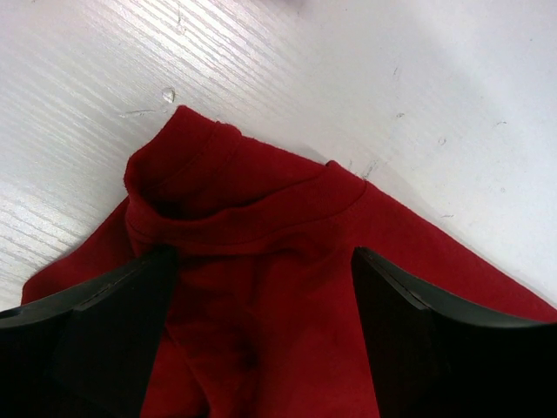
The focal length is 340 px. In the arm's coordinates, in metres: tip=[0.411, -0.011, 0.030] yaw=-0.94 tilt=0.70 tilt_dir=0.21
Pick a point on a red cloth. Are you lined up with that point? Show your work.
Red cloth: pixel (265, 222)
Where the gripper would land, going straight down: (260, 250)
Gap right in the image ≈ 0.002 m
Gap up in the image ≈ 0.013 m
Image right, in the arm's axes = (cos(yaw), sin(yaw)) = (cos(-0.94), sin(-0.94)) = (0.590, -0.808)
Image up, in the arm's axes = (-sin(yaw), cos(yaw)) = (0.808, 0.590)
Move = gap right × image right + gap up × image up = 0.002 × (0.590, -0.808) + 0.013 × (0.808, 0.590) = (0.012, 0.006) m
Target = tip + move = (0.411, -0.011) + (0.012, 0.006) = (0.423, -0.005) m
Distance to move = √(0.012² + 0.006²) = 0.013 m
Lined up (within 0.02 m)? 0.013 < 0.02, so yes
